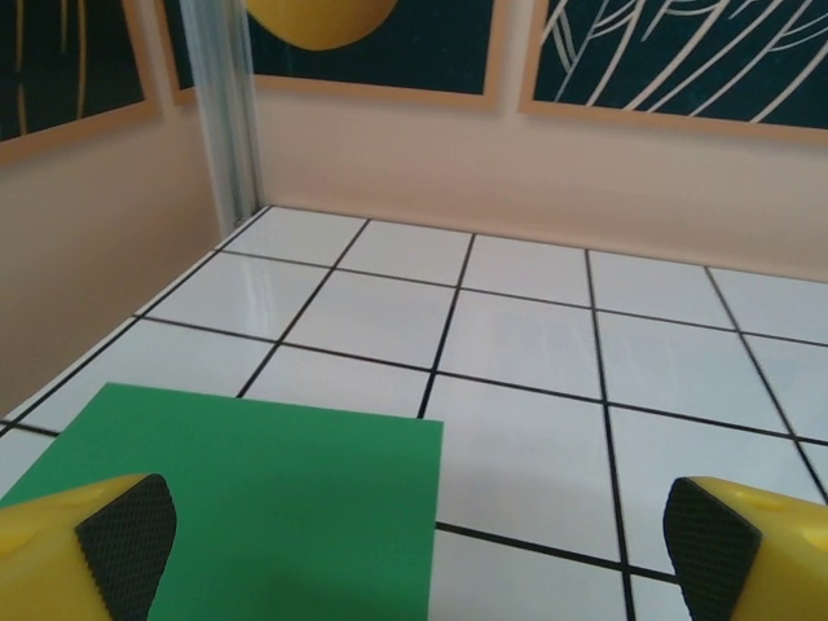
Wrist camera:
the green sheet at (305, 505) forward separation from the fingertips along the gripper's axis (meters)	0.096
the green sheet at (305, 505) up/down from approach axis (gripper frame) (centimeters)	down 10.5
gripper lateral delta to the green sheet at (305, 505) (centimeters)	left 4.9
